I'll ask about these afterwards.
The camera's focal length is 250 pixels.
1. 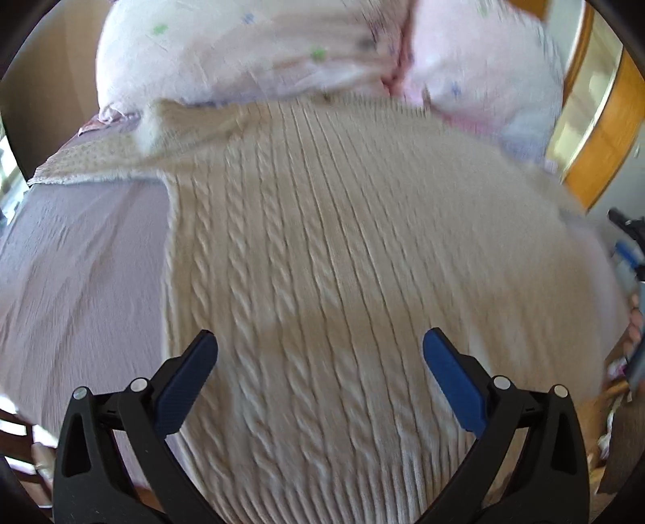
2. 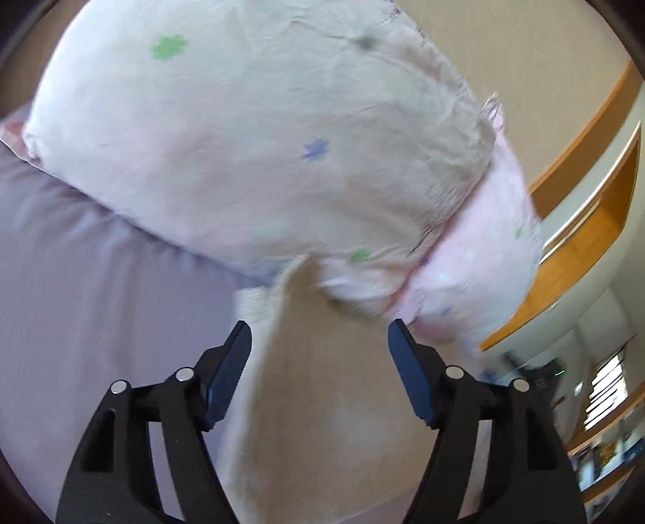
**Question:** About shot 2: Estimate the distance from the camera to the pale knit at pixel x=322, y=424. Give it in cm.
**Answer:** 18.3

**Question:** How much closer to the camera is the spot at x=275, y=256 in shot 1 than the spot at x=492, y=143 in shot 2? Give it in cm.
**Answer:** 9.6

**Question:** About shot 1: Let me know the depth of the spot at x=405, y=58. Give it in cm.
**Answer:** 26.8

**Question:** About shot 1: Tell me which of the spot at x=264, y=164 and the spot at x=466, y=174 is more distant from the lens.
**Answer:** spot at x=466, y=174

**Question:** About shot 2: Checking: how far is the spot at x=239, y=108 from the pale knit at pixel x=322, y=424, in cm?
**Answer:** 24.6

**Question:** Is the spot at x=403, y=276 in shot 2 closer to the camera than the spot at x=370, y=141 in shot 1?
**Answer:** nope

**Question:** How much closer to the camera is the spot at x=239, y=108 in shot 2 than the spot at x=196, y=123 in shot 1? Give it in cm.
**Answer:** 8.9

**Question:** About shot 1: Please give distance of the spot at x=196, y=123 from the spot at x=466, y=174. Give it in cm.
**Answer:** 31.1

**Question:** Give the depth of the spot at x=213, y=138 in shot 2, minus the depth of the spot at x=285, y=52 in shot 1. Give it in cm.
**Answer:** -10.0

